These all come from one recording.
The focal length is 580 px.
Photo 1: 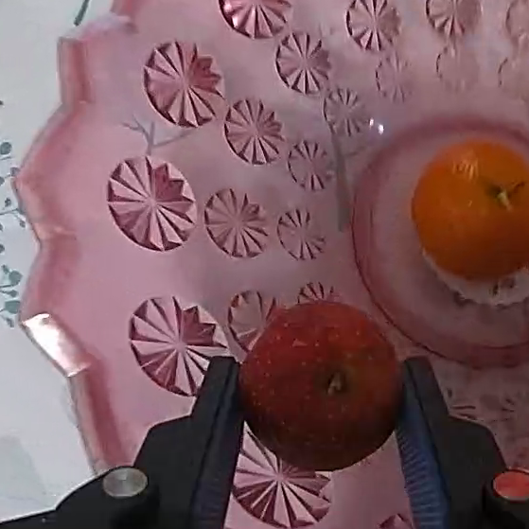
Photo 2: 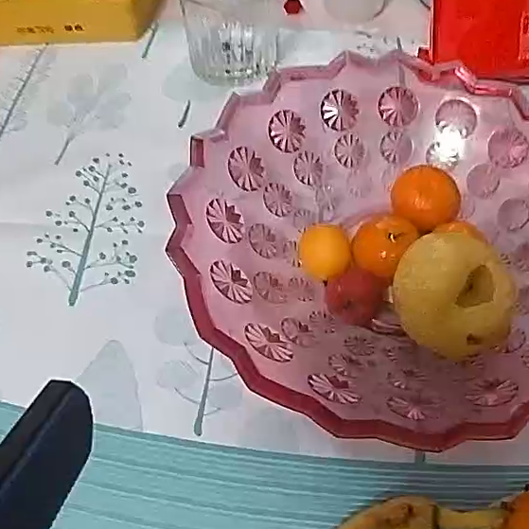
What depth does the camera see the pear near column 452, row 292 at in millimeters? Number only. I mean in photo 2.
297
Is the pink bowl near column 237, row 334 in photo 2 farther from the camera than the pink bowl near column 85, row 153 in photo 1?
yes
